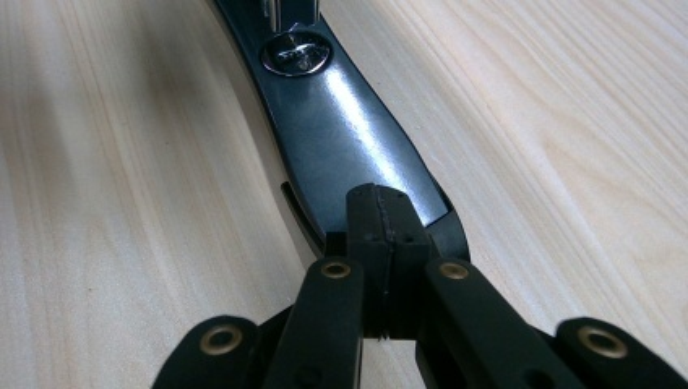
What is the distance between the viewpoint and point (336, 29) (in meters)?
0.169

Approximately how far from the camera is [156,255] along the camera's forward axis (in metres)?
0.120

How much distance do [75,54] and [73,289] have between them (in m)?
0.101

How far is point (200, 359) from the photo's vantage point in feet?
0.173

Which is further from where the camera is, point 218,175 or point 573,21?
point 573,21

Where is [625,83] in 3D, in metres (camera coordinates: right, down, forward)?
(0.139, -0.055, 0.173)

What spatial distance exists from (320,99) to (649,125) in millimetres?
155

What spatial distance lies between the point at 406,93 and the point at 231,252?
0.100 meters

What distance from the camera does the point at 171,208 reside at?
127 millimetres

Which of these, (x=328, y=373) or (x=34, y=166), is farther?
(x=34, y=166)

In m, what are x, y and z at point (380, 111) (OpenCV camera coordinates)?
(0.014, -0.032, 0.134)

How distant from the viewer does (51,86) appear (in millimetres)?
142

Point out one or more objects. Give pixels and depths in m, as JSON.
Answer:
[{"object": "round metal anvil", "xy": [297, 54], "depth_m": 0.138}]

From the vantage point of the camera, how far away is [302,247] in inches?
4.96

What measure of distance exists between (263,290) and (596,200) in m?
0.138

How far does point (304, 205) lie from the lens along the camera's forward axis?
0.118 metres

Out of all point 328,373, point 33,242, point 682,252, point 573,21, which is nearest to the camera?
point 328,373

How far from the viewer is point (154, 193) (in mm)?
129
